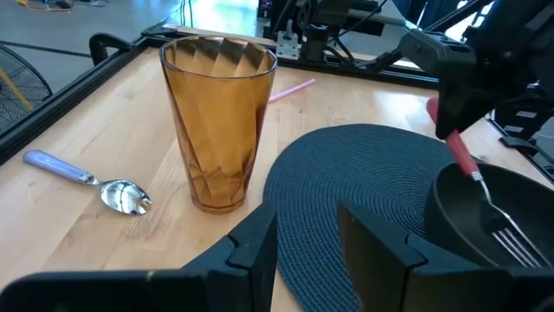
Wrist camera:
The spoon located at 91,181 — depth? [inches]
12 in

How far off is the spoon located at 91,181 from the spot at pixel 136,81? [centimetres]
25 cm

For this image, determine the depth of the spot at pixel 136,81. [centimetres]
49 cm

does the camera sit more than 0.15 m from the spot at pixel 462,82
Yes

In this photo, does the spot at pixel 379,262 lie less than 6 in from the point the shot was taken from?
Yes

